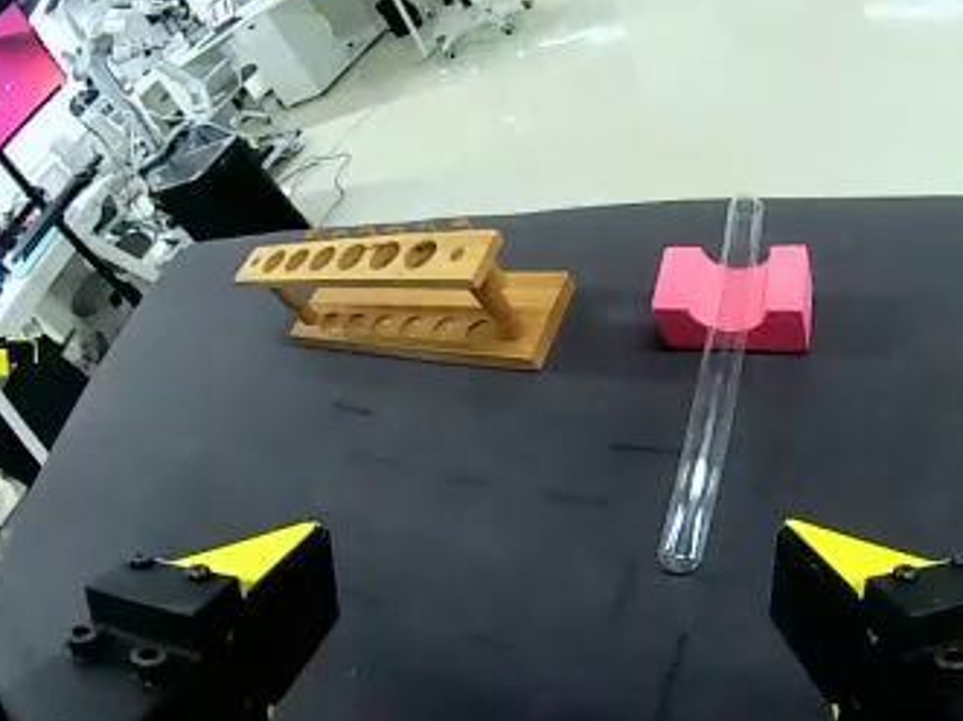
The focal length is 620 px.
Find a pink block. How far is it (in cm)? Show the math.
Position in the image: (772, 295)
Endpoints: (653, 299), (810, 299)
Size in the image = 810 - 653 = 157 px
Actual size ≈ 8.0 cm
Depth = focal length · actual size / size in the image = 620 · 8.0 / 157 = 31.6 cm
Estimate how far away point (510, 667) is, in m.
0.255
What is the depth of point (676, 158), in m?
1.793
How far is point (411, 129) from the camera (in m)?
2.588
